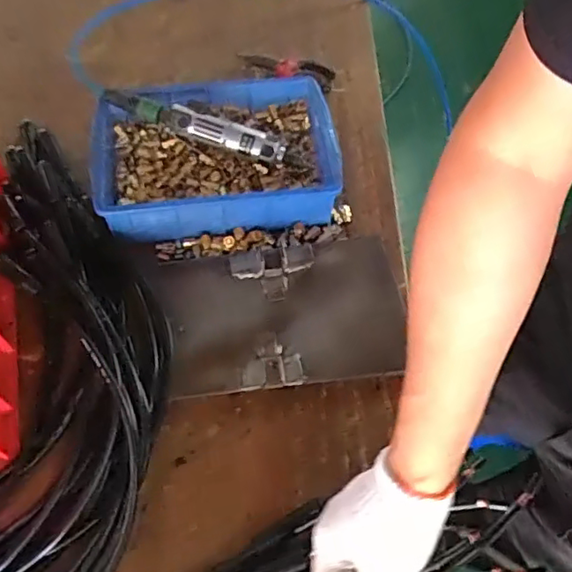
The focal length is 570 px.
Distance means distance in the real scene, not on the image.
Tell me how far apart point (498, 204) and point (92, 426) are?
42.9cm

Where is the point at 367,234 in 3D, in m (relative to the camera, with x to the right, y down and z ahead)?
(0.105, -0.066, 0.737)

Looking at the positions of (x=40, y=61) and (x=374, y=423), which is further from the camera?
(x=40, y=61)

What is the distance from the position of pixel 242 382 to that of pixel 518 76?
407 millimetres

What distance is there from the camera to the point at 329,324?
2.247 feet

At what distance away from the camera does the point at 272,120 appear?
77.9cm

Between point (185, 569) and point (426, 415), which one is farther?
point (185, 569)

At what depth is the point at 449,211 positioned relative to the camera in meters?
0.388

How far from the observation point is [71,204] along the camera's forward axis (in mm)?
701

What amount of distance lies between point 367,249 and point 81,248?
34.5 centimetres

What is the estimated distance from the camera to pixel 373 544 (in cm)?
42.6

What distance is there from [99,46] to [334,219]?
1.550ft

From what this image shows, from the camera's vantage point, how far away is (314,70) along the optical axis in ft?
2.859

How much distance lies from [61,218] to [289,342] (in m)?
0.305

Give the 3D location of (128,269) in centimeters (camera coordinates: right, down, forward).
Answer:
(-18.2, -2.0, 65.9)

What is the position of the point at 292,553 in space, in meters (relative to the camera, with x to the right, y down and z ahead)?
(0.006, 0.239, 0.525)

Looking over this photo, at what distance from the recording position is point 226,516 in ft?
1.878

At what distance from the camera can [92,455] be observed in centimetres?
56.2

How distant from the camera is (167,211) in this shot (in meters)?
0.666

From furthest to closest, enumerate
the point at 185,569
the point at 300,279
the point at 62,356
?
the point at 300,279 > the point at 62,356 > the point at 185,569

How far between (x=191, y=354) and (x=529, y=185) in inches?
15.83

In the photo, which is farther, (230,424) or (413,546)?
(230,424)

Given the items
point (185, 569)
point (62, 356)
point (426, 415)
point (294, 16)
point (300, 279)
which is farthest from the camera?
point (294, 16)
